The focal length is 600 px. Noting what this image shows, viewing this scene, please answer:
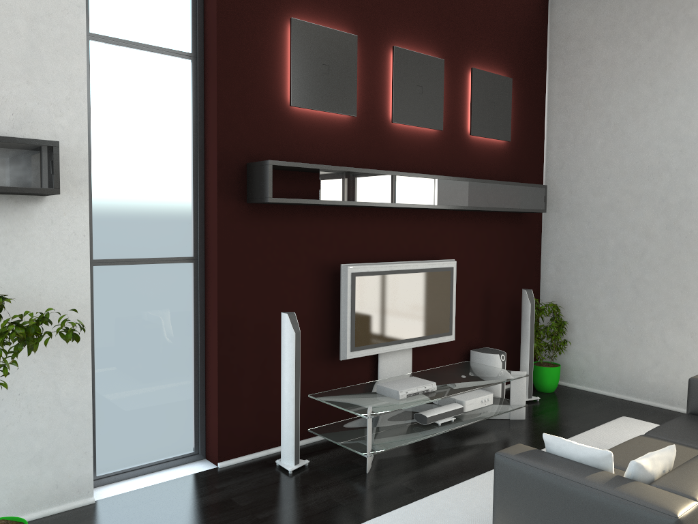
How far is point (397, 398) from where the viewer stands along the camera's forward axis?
4847 mm

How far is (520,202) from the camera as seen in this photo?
6337 millimetres

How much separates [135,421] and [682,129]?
5.62 m

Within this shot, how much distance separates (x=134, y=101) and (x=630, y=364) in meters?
5.45

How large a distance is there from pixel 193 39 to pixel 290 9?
0.81 metres

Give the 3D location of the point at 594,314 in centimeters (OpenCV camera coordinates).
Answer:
(272, 58, 670)

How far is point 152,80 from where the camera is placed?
4.28 m

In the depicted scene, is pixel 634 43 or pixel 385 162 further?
pixel 634 43

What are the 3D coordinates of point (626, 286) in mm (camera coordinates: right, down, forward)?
(2945, 264, 6410)

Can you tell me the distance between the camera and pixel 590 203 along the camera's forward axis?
21.9ft

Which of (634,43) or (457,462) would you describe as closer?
(457,462)

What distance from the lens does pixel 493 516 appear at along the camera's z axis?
123 inches

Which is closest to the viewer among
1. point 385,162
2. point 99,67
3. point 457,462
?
point 99,67

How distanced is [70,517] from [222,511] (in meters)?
0.92

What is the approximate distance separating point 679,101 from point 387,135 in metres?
2.97

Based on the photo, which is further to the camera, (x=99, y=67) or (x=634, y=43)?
(x=634, y=43)

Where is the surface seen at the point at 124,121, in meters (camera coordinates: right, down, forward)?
(-1.55, -0.97, 4.17)

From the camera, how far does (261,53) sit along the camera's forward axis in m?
4.59

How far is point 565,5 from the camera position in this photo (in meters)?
6.84

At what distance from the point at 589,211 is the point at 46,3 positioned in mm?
5524

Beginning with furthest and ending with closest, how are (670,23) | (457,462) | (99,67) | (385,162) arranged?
(670,23)
(385,162)
(457,462)
(99,67)

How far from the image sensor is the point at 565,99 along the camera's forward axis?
22.6 feet

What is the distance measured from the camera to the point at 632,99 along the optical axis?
20.7 feet
